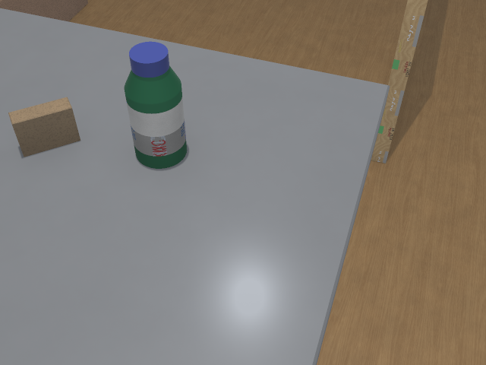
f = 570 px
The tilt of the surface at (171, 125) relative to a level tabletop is 90°.
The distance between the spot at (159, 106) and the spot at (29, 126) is 12.3 cm.
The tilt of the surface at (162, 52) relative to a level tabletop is 0°.
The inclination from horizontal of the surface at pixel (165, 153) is 89°.
